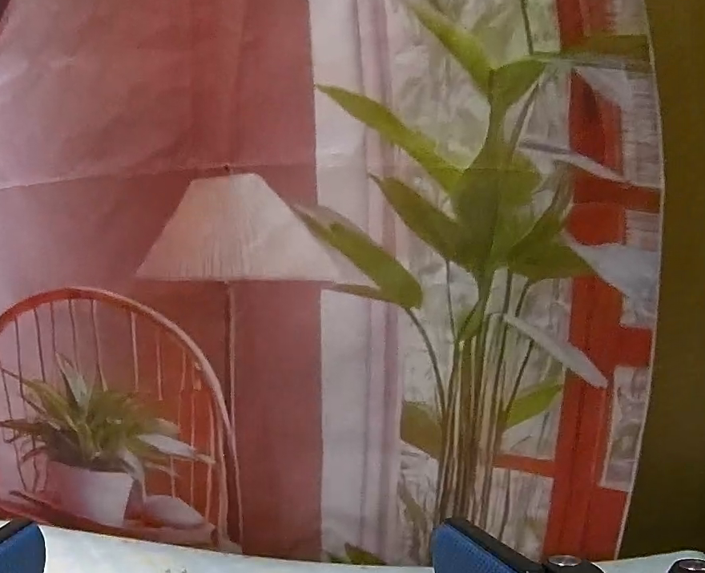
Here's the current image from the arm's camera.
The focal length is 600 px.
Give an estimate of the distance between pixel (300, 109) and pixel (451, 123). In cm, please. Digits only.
16.6

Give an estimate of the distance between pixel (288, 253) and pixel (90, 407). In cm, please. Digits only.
34.7

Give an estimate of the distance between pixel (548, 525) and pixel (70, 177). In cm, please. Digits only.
74.2

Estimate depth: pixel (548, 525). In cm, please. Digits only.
67.3

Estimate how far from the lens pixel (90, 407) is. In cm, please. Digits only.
74.0

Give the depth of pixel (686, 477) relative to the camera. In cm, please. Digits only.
67.7

